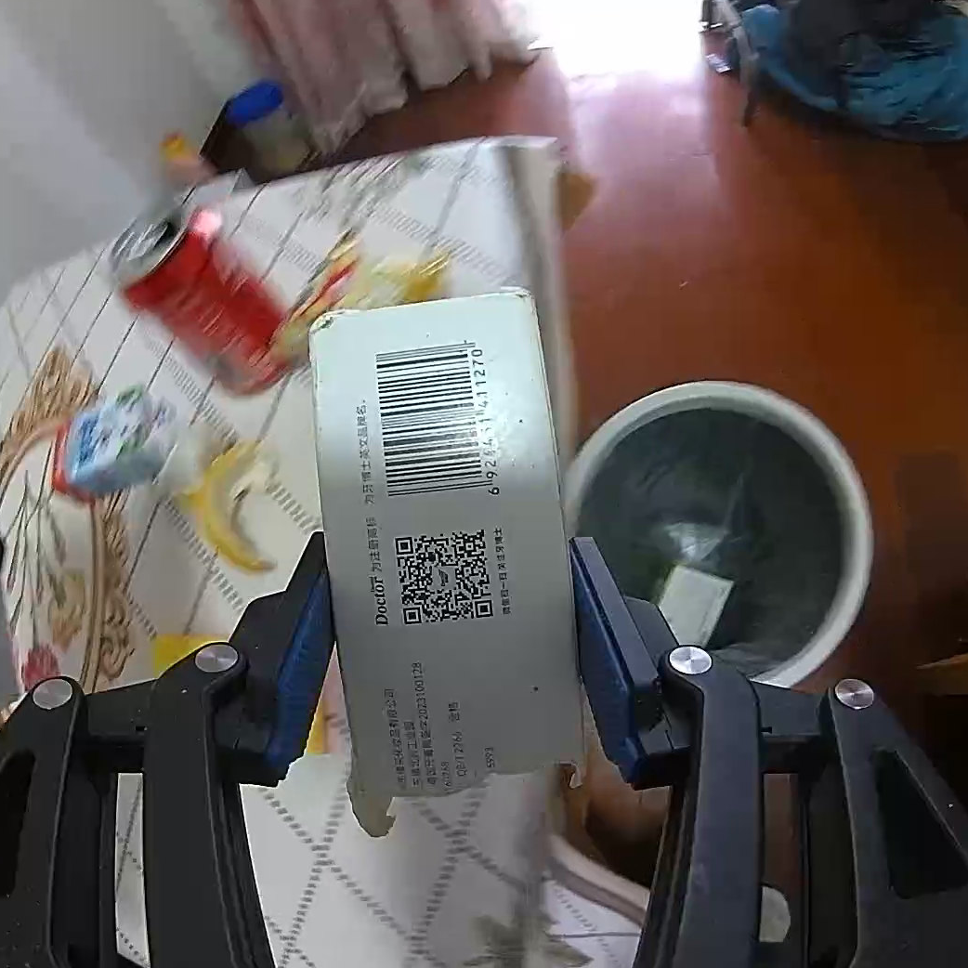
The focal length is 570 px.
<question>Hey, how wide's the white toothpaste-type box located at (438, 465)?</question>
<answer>Roughly 4.0 cm.</answer>
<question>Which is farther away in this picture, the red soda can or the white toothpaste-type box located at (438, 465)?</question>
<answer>The red soda can.</answer>
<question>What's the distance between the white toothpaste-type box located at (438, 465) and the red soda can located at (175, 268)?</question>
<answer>Roughly 20.2 cm.</answer>
